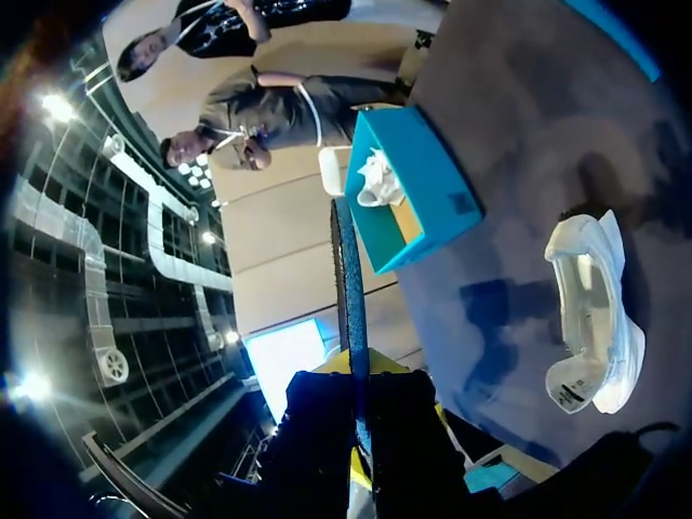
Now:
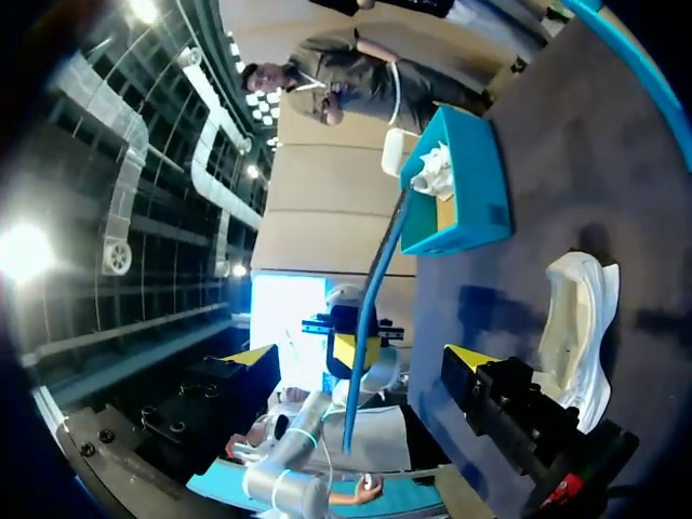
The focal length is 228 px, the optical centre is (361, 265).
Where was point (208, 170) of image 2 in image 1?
[166, 251]
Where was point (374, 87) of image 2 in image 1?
[289, 115]
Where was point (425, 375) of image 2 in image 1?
[449, 378]
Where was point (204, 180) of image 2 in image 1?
[167, 262]
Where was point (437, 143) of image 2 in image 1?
[370, 150]
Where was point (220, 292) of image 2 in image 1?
[222, 364]
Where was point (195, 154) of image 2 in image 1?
[148, 239]
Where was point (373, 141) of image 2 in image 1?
[308, 168]
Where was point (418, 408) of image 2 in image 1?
[457, 409]
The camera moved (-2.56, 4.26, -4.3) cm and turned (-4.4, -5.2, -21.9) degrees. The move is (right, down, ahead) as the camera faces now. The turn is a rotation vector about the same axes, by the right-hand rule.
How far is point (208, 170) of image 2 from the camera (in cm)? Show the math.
In image 1: (166, 251)
Lens distortion: too large to triangulate
Depth by eye ≈ 418.1 cm
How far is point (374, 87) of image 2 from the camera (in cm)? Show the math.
In image 1: (289, 115)
Lens distortion: too large to triangulate
Depth by eye ≈ 88.9 cm
